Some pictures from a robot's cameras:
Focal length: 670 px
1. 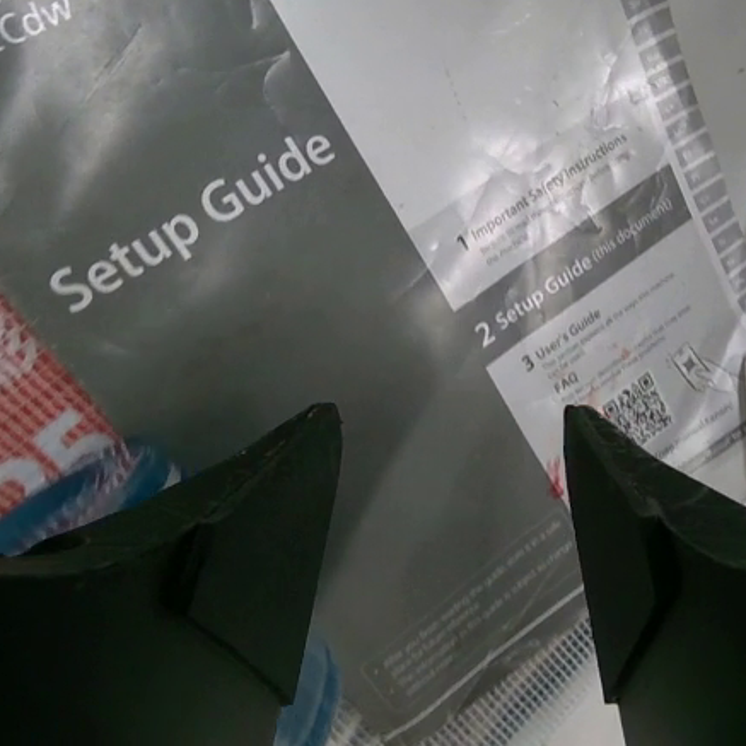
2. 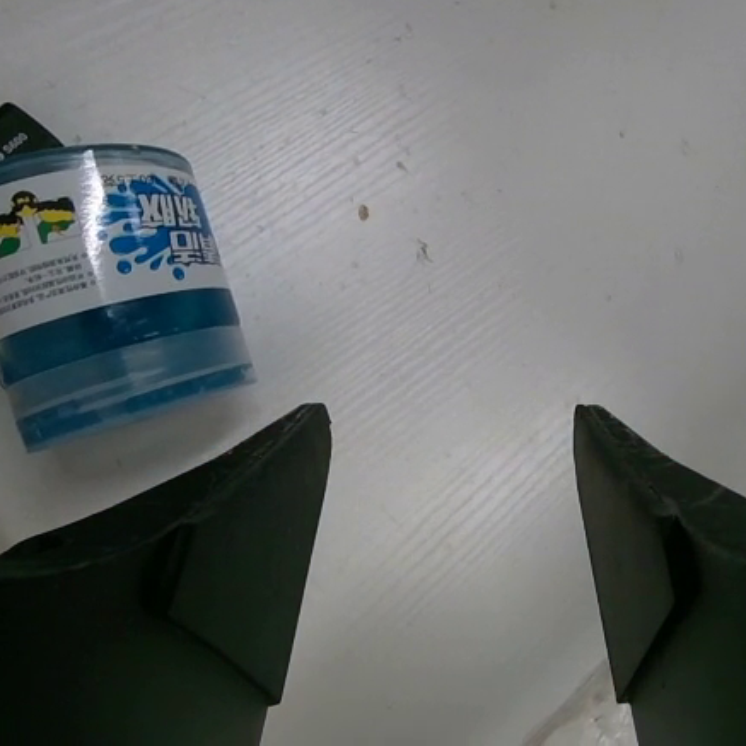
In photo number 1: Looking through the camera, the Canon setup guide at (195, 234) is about 15 centimeters away.
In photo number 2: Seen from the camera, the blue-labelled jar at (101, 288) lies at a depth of 16 centimeters.
